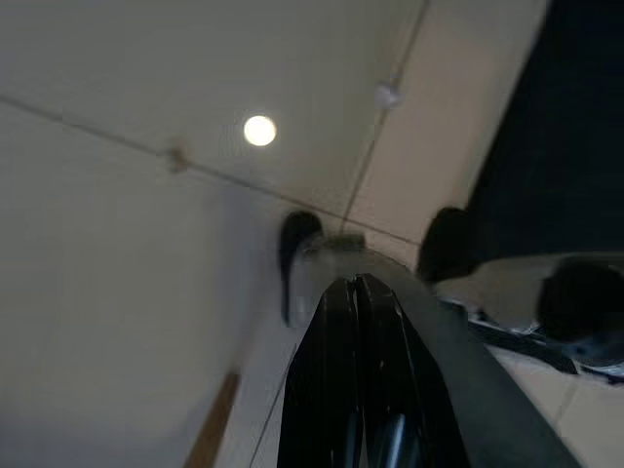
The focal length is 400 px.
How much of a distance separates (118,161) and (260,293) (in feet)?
0.97

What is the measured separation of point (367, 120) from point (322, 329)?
22.33 inches

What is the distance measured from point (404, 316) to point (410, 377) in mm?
17

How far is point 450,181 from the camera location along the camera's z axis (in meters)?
0.64

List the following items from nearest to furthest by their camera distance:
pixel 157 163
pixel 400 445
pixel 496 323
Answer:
pixel 400 445 → pixel 496 323 → pixel 157 163

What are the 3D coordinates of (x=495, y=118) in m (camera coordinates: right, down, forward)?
(0.282, -0.180, 0.636)

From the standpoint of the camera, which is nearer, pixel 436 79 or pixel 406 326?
pixel 406 326

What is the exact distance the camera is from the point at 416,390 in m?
0.07

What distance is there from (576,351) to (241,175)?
477mm

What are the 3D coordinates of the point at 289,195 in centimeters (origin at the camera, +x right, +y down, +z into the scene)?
(-5.0, -5.4, 61.8)

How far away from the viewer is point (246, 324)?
0.64m

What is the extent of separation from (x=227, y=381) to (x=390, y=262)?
19.72 inches

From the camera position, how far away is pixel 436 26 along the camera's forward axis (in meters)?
0.61

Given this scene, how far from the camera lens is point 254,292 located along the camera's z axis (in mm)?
631

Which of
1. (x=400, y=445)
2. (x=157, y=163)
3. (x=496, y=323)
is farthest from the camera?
(x=157, y=163)

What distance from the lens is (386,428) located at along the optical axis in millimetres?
66

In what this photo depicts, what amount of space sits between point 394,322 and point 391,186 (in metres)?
0.57

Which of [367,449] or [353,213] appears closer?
[367,449]

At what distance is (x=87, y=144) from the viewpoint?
1.914 ft

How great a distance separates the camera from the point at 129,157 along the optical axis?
589 mm

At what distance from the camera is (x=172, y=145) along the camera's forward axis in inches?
23.39

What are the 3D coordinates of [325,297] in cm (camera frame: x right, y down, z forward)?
(0.1, 1.6, 9.5)

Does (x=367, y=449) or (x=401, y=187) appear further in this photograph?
(x=401, y=187)
